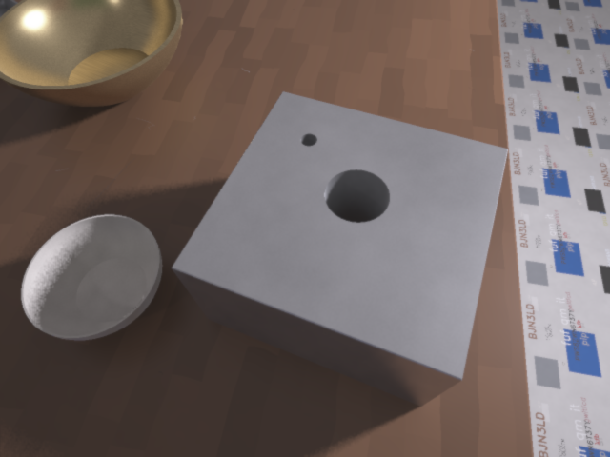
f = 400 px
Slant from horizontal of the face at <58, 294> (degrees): 46
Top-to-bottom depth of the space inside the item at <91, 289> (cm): 2.8
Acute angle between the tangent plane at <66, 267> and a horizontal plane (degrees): 49
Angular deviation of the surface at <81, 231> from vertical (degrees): 16
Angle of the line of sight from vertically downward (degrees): 31
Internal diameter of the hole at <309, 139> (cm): 1.0
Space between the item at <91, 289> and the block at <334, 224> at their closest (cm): 2.9
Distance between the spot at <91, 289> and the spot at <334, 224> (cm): 18.0
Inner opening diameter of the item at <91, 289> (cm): 8.2
